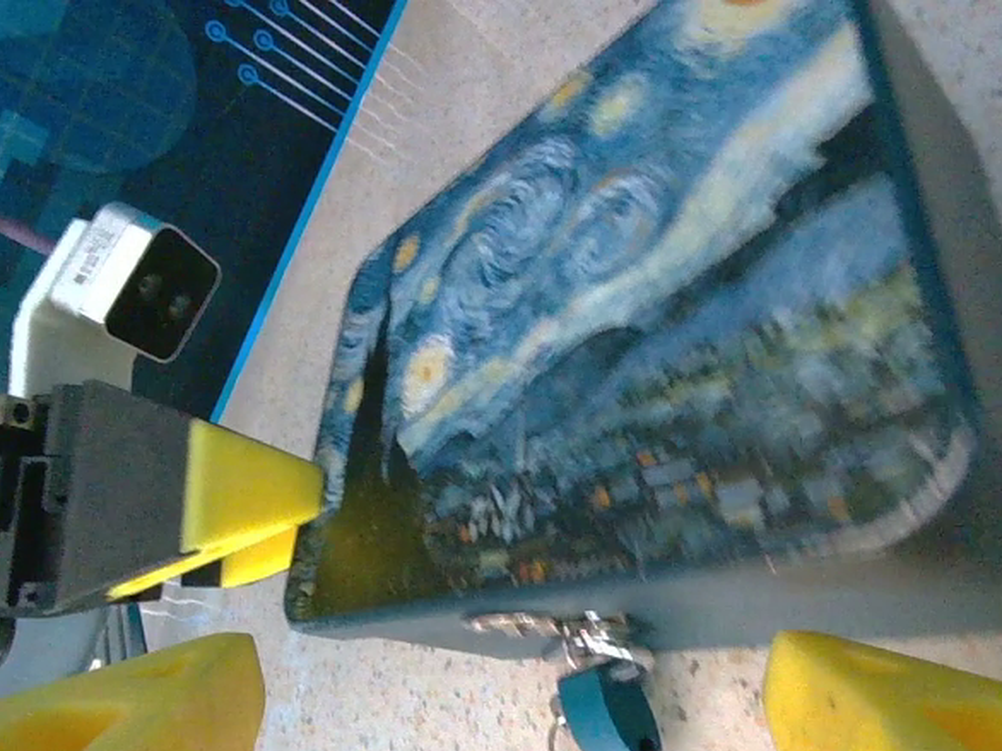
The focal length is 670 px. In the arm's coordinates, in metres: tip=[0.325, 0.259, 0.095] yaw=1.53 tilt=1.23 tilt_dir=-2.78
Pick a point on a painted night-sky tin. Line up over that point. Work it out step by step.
Painted night-sky tin: pixel (671, 325)
Spot straight below the gripper: (575, 680)
Gap right in the image: about 0.029 m
Gap up in the image: about 0.049 m
Image right, in the arm's axes = (cos(yaw), sin(yaw)) = (cos(1.53), sin(1.53)) = (0.041, 0.999)
Image up, in the arm's axes = (-sin(yaw), cos(yaw)) = (-0.999, 0.041)
Move = gap right * image right + gap up * image up = 0.029 * (0.041, 0.999) + 0.049 * (-0.999, 0.041) = (-0.048, 0.031) m
New position = tip + move = (0.325, 0.259) + (-0.048, 0.031) = (0.277, 0.290) m
Distance to move = sqrt((-0.048)^2 + 0.031^2) = 0.057 m
Lined up before moving (within 0.02 m)? 0.057 >= 0.02, so no
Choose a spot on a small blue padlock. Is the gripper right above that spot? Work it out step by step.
Small blue padlock: pixel (607, 715)
Spot straight below the gripper: (575, 680)
Gap right in the image: about -0.036 m, ignoring height (the point only appears right of the landing spot because of the viewpoint)
Gap up in the image: about 0.005 m, ignoring height (the point only appears below the landing spot because of the viewpoint)
Image right, in the arm's axes = (cos(yaw), sin(yaw)) = (cos(1.53), sin(1.53)) = (0.041, 0.999)
Image up, in the arm's axes = (-sin(yaw), cos(yaw)) = (-0.999, 0.041)
Move = gap right * image right + gap up * image up = -0.036 * (0.041, 0.999) + 0.005 * (-0.999, 0.041) = (-0.006, -0.036) m
New position = tip + move = (0.325, 0.259) + (-0.006, -0.036) = (0.319, 0.223) m
Distance to move = sqrt((-0.006)^2 + (-0.036)^2) = 0.036 m
Lined up (within 0.02 m)? 0.036 >= 0.02, so no
